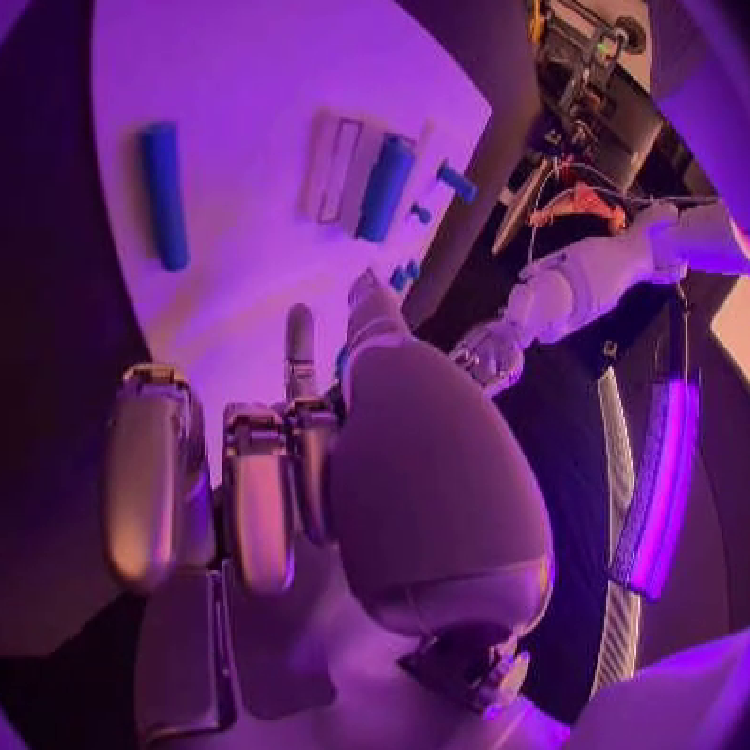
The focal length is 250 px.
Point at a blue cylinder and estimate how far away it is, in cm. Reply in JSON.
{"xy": [391, 171], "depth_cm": 13.9}
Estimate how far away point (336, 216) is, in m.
0.15
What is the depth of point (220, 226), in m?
0.11
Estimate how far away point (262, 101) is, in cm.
8.3
